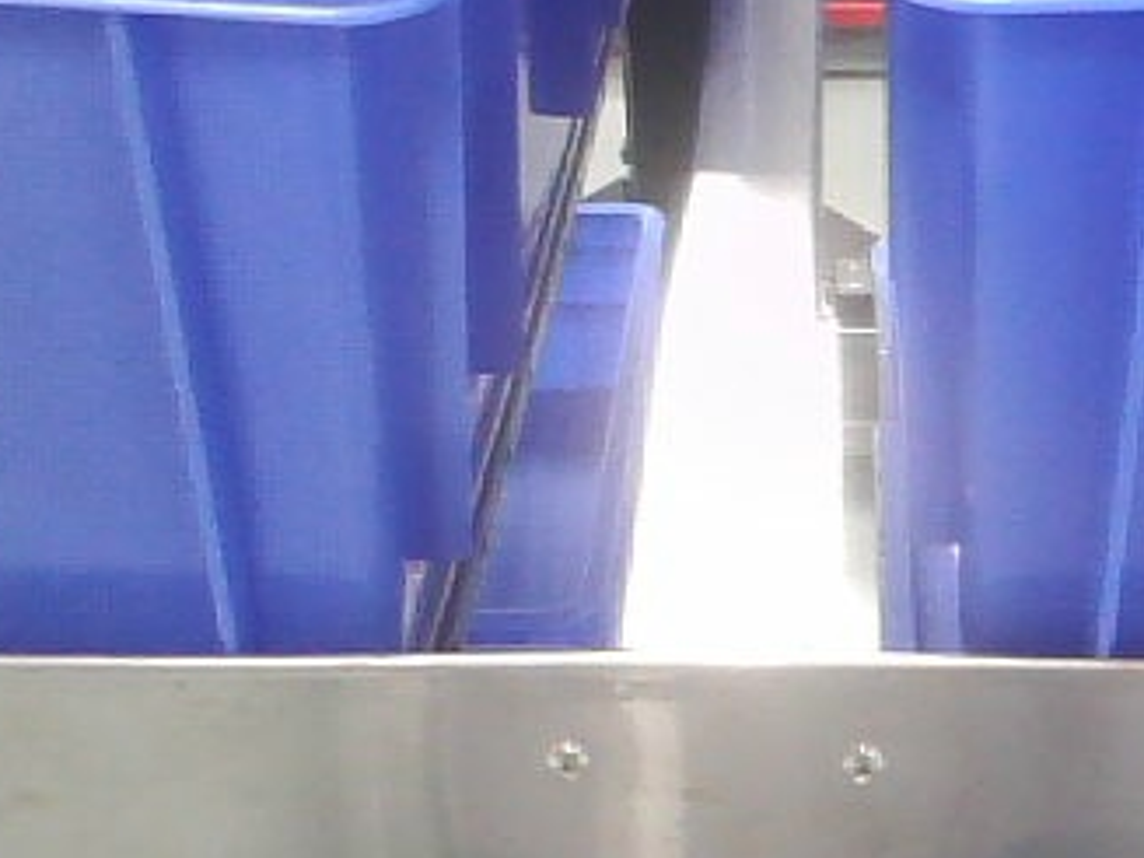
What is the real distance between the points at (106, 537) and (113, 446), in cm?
2.1
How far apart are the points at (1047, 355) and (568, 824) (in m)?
0.139
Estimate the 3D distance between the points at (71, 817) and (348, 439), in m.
0.109
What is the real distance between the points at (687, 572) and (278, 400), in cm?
9.1
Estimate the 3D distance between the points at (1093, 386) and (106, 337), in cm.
17.1
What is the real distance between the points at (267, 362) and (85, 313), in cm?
3.2
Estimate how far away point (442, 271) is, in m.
0.322
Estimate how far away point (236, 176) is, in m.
0.281
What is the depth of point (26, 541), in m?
0.328
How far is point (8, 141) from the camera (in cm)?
28.0
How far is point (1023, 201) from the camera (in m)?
0.280
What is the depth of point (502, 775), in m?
0.338
